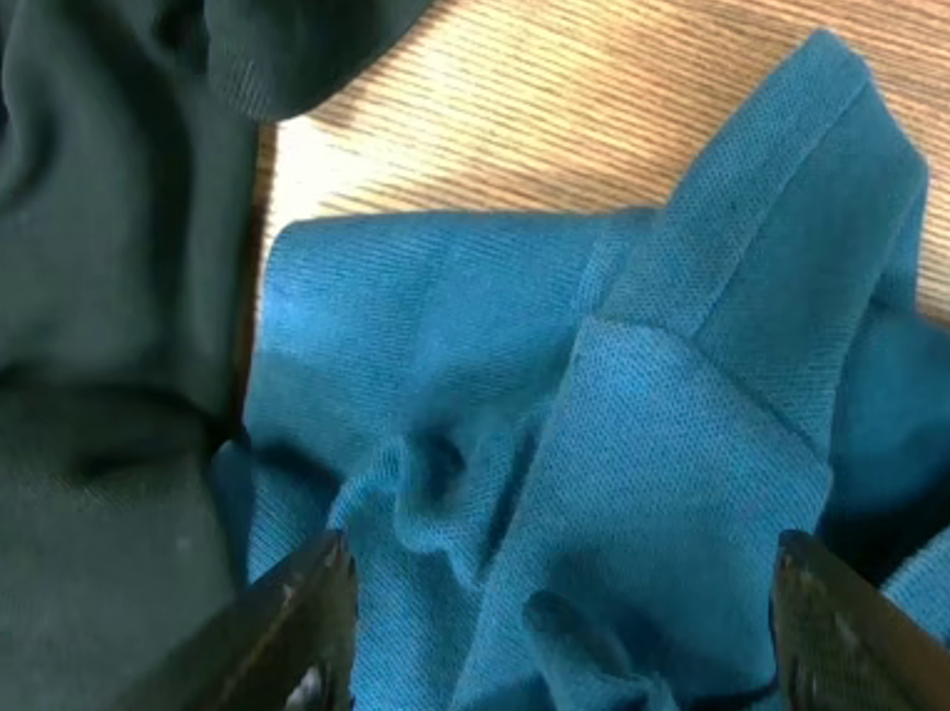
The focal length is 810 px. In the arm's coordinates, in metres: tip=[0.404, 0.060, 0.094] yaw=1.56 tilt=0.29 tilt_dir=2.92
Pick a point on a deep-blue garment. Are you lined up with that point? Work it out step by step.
Deep-blue garment: pixel (573, 399)
Going straight down, the gripper lands at: (547, 419)
Gap right in the picture ~ 0.004 m
Gap up in the picture ~ 0.004 m
Picture right, in the arm's axes = (cos(yaw), sin(yaw)) = (cos(1.56), sin(1.56)) = (0.011, 1.000)
Picture up, in the arm's axes = (-sin(yaw), cos(yaw)) = (-1.000, 0.011)
Move = gap right * picture right + gap up * picture up = 0.004 * (0.011, 1.000) + 0.004 * (-1.000, 0.011) = (-0.004, 0.004) m
New position = tip + move = (0.404, 0.060) + (-0.004, 0.004) = (0.400, 0.064) m
Length of the move = sqrt((-0.004)**2 + 0.004**2) = 0.006 m
Lined up (within 0.02 m)? 0.006 < 0.02, so yes
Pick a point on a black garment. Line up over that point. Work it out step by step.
Black garment: pixel (3, 403)
Going straight down, the gripper lands at: (547, 419)
Gap right in the picture ~ -0.115 m
Gap up in the picture ~ -0.006 m
Picture right, in the arm's axes = (cos(yaw), sin(yaw)) = (cos(1.56), sin(1.56)) = (0.011, 1.000)
Picture up, in the arm's axes = (-sin(yaw), cos(yaw)) = (-1.000, 0.011)
Move = gap right * picture right + gap up * picture up = -0.115 * (0.011, 1.000) + (-0.006) * (-1.000, 0.011) = (0.005, -0.115) m
New position = tip + move = (0.404, 0.060) + (0.005, -0.115) = (0.409, -0.055) m
Length of the move = sqrt(0.005**2 + (-0.115)**2) = 0.115 m
Lined up to begin with (within 0.02 m)? 0.115 >= 0.02, so no
